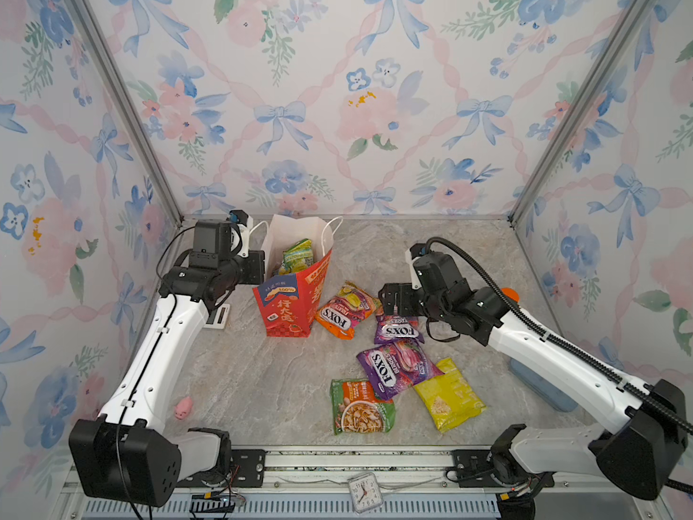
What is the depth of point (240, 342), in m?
0.94
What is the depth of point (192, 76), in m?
0.90
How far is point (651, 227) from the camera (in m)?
0.75
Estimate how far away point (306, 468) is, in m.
0.77
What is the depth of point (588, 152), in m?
0.94
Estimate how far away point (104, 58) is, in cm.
83.2
